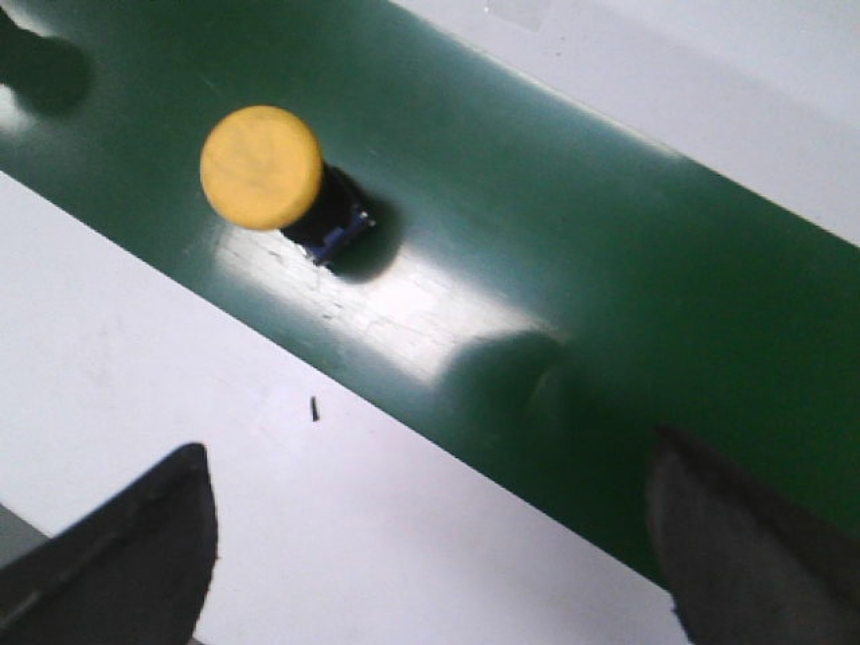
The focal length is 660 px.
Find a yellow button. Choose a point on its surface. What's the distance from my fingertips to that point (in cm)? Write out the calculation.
Where the fingertips would meet: at (443, 488), depth ≈ 11.7 cm
Yellow button: at (261, 160), depth ≈ 17.8 cm
Ahead = object depth - fingertip depth = 17.8 - 11.7 = 6.1 cm
Right of the fingertips ≈ -4.7 cm
Down from the fingertips ≈ -7.1 cm
Total distance = √(ahead² + right² + down²) = √(6.1² + (-4.7)² + (-7.1)²) = 10.5 cm
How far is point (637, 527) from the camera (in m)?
0.251
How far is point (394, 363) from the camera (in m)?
0.267
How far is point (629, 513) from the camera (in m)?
0.252
